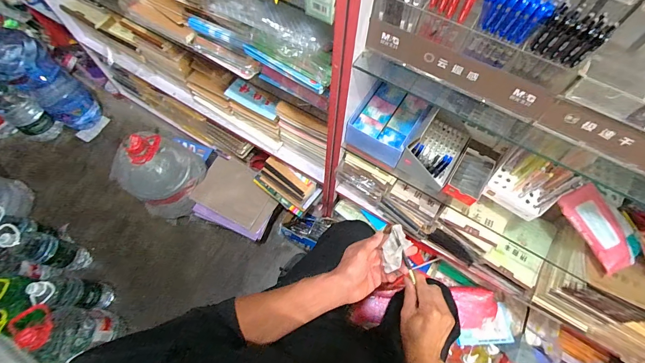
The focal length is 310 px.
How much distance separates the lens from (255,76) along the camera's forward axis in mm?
747

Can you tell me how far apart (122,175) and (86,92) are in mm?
644

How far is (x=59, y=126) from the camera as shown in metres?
1.497

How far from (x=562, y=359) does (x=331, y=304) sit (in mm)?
1010

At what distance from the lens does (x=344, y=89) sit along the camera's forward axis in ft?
1.894

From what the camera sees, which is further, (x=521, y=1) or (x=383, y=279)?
(x=383, y=279)

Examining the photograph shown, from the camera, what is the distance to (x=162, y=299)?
1257 mm

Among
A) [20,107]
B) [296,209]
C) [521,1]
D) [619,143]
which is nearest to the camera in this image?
[521,1]

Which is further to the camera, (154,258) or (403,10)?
(154,258)

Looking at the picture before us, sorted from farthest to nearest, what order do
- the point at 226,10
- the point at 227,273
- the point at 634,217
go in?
1. the point at 227,273
2. the point at 634,217
3. the point at 226,10

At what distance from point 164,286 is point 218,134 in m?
0.667

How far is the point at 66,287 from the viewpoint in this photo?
1031mm

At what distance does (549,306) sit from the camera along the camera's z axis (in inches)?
29.63

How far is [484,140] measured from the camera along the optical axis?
739 millimetres

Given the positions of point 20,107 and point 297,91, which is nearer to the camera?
point 297,91

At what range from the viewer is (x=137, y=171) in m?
1.049

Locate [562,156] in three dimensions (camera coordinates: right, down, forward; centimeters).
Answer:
(45.9, -4.8, 59.3)

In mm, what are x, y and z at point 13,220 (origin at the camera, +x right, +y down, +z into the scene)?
(-1122, 141, 1123)

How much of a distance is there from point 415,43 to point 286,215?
2.861ft

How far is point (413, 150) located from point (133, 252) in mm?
1289

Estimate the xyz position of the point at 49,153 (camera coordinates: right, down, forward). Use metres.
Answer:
(-1.425, -0.146, 1.617)

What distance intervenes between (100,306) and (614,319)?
1.529 meters

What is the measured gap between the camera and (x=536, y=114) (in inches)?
17.96
